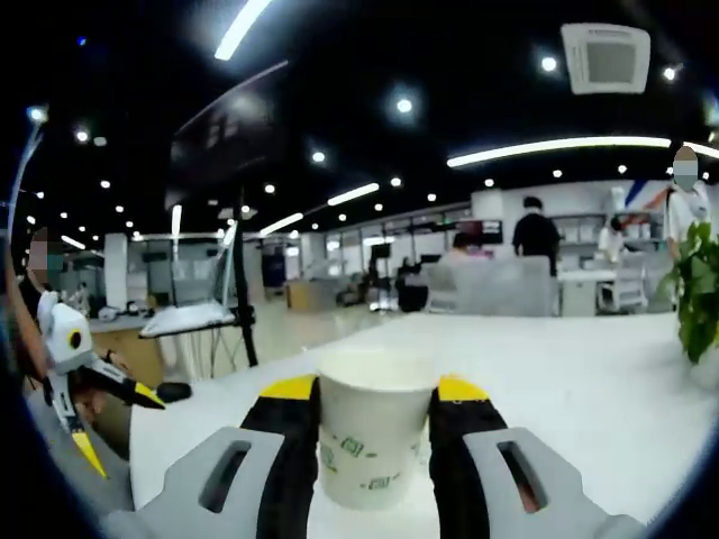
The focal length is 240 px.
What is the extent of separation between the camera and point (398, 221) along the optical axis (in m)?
5.620

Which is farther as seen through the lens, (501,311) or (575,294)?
(575,294)

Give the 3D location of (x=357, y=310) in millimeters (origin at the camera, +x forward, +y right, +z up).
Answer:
(5473, -299, -855)

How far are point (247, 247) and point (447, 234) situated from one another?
16.287ft

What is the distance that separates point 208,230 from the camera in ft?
17.523

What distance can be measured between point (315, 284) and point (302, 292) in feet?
1.188

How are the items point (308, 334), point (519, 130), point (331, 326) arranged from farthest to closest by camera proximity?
point (331, 326), point (308, 334), point (519, 130)

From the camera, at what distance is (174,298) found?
179.28 inches

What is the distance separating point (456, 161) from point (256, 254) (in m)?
4.946

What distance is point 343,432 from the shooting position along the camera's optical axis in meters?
0.083

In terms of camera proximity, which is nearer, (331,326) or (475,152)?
(475,152)

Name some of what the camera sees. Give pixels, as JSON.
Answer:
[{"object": "green potted plant", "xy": [700, 292]}, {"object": "table", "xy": [584, 370]}]

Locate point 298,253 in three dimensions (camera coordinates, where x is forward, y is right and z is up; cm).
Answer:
(561.0, -176.3, 49.5)

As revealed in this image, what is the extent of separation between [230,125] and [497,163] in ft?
15.103

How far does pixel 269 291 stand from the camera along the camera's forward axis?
5710mm

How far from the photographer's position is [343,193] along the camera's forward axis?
482.9 cm

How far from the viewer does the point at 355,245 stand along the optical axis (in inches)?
224.10

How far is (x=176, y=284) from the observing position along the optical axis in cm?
461.1
